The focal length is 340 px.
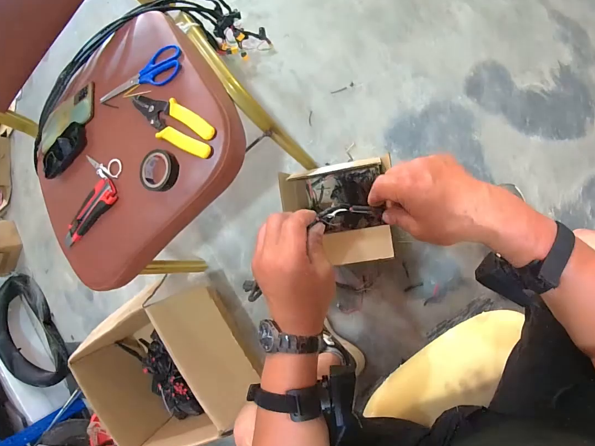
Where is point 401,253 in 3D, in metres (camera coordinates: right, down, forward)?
(0.251, 0.074, 0.787)

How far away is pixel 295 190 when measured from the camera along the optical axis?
0.752 metres

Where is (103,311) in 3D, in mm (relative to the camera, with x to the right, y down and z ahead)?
(-705, 304, 1041)

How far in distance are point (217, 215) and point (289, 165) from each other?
9.20 inches

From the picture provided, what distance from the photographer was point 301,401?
12.40 inches

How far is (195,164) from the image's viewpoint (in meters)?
0.416

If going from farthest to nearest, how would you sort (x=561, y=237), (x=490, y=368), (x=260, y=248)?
1. (x=490, y=368)
2. (x=260, y=248)
3. (x=561, y=237)

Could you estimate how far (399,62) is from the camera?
2.532ft

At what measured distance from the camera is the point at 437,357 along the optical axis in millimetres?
496

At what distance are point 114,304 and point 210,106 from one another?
35.87 inches

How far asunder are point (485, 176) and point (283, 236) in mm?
627

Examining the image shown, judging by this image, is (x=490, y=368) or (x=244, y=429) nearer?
(x=244, y=429)

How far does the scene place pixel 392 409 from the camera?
1.636 ft

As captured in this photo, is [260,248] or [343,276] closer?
[260,248]

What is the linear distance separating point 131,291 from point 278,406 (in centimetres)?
85.3

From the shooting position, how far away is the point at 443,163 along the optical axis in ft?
0.978

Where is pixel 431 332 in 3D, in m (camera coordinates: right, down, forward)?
(0.316, 0.263, 0.736)

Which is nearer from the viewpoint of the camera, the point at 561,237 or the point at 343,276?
the point at 561,237

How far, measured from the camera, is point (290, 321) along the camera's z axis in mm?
324

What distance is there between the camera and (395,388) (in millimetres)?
513

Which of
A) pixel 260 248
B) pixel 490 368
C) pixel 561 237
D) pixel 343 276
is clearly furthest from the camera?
pixel 343 276

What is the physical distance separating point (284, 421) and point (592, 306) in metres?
0.324

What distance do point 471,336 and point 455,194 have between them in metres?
0.336
